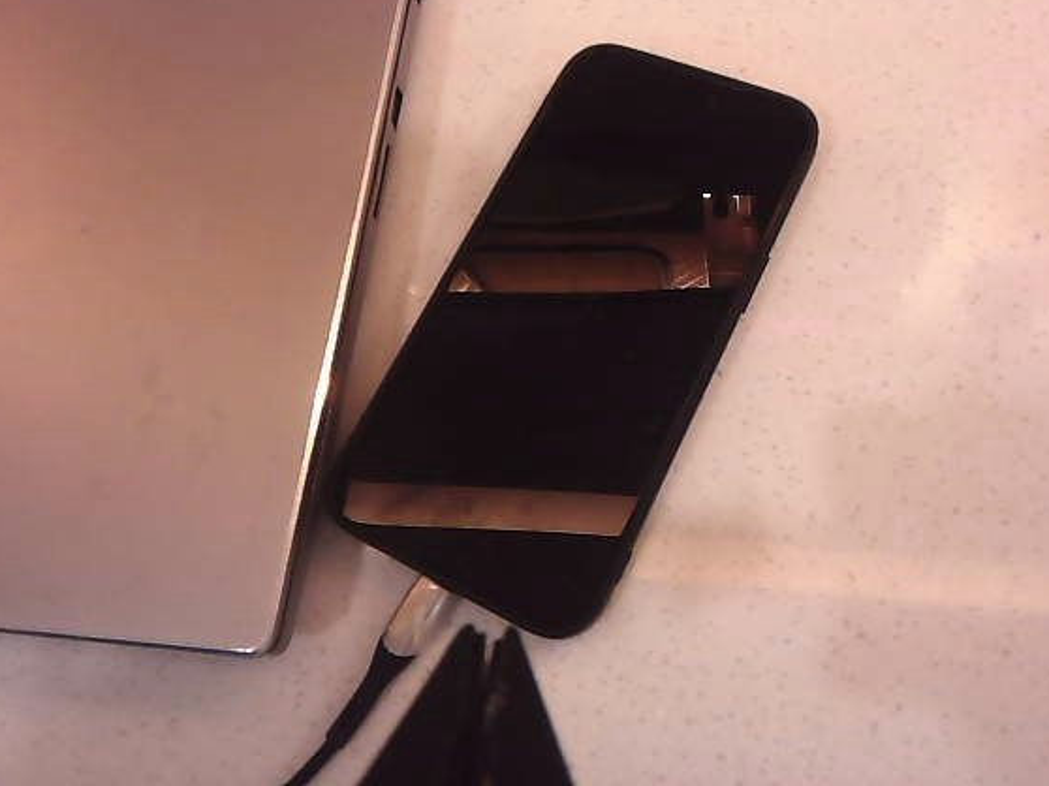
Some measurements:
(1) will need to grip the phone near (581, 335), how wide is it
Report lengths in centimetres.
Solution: Looks like 8.1 cm.
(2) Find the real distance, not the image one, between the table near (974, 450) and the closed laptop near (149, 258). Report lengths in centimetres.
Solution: That's roughly 23.0 cm.
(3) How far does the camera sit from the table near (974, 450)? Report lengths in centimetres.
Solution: The table near (974, 450) sits about 21.6 cm away.
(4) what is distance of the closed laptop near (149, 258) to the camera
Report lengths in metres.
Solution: Its depth is about 0.246 m.
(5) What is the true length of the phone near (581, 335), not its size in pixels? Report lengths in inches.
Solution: Roughly 6.6 in at its longest.
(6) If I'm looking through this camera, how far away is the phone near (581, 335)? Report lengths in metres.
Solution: It's about 0.233 m away.
